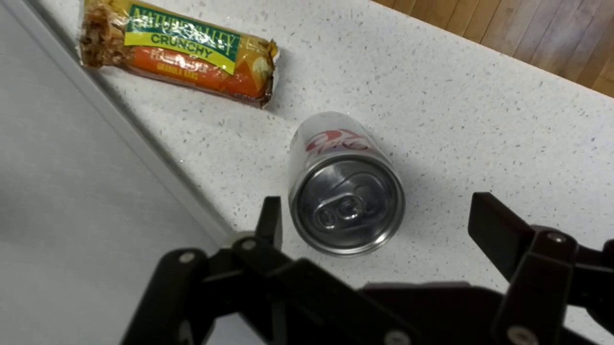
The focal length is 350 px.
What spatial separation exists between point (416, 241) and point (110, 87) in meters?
0.257

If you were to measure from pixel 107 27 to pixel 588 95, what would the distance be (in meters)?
0.328

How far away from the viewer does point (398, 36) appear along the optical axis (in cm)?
23.6

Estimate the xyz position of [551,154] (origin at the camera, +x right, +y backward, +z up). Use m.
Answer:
(0.184, -0.267, 0.014)

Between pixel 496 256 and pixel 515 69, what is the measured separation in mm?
166

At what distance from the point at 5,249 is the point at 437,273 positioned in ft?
1.138

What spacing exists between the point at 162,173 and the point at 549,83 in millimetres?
282

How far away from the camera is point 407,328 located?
74mm

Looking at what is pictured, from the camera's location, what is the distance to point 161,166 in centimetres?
24.6

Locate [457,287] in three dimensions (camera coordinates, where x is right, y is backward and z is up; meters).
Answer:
(0.042, -0.099, -0.032)

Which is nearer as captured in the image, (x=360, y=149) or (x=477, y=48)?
(x=360, y=149)

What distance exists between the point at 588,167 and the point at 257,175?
255 millimetres

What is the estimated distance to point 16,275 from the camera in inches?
11.08

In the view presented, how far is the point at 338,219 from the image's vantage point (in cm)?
16.1

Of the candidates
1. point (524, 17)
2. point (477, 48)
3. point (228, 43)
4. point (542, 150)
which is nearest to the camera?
point (228, 43)

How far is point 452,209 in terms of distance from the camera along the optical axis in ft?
0.918

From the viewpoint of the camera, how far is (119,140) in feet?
0.819

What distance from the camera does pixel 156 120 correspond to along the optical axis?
249mm

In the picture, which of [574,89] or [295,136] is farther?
[574,89]

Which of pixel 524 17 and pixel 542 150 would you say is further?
pixel 524 17

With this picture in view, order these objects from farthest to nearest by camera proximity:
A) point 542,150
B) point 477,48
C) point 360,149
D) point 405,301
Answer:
point 542,150
point 477,48
point 360,149
point 405,301

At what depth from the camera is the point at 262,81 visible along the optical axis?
223mm

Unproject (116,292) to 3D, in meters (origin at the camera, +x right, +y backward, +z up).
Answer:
(-0.159, -0.291, -0.099)
